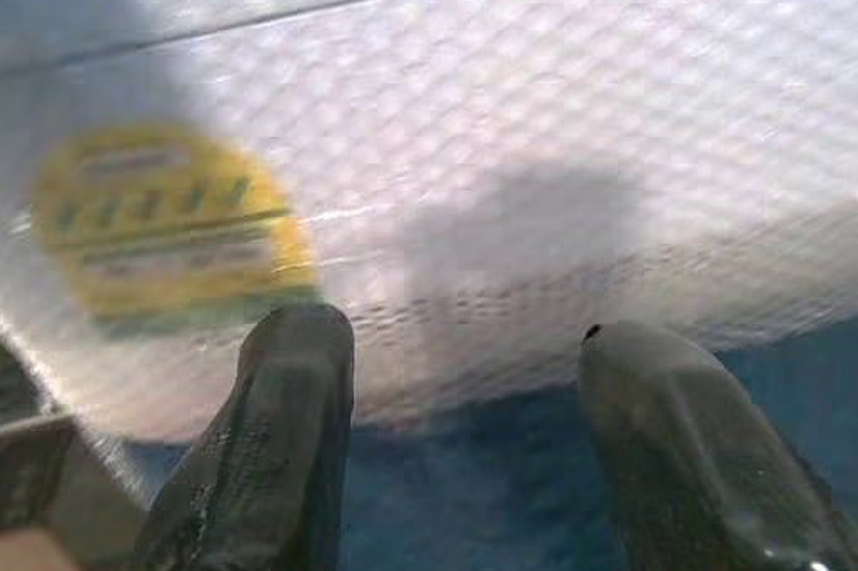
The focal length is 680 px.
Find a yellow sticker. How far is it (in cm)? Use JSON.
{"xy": [171, 221], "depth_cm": 20.6}
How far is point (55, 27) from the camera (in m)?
0.17
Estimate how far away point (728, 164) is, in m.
0.22
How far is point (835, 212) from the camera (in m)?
0.24
